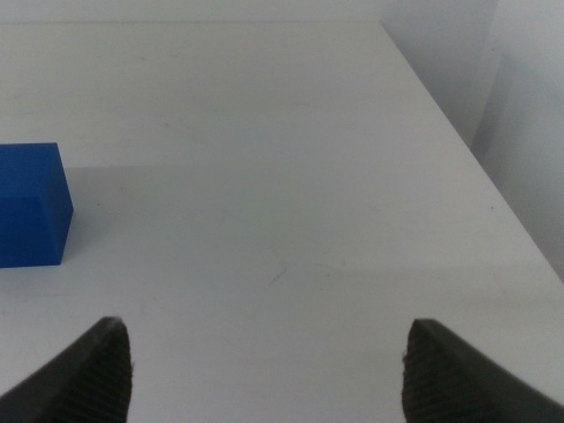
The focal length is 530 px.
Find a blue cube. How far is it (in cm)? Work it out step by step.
Position in the image: (8, 205)
Edges: (2, 145), (8, 267)
Size in pixels = √((8 - 2)² + (267 - 145)²) = 122 px
Actual size ≈ 6.9 cm
Distance from the camera = focal length · actual size / size in pixels = 530 · 6.9 / 122 = 30.0 cm
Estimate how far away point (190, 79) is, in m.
0.492
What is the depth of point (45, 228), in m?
0.288
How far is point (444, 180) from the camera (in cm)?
37.7
